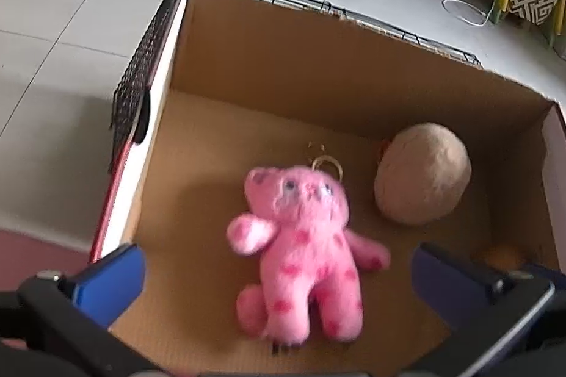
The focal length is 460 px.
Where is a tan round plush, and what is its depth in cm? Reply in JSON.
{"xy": [424, 174], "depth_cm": 32.4}
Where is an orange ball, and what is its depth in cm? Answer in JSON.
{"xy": [504, 257], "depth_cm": 31.5}
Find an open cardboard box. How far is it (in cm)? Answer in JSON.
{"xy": [214, 64], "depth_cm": 34.6}
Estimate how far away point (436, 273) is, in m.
0.123
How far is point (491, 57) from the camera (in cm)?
140.0
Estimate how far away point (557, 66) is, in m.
1.615
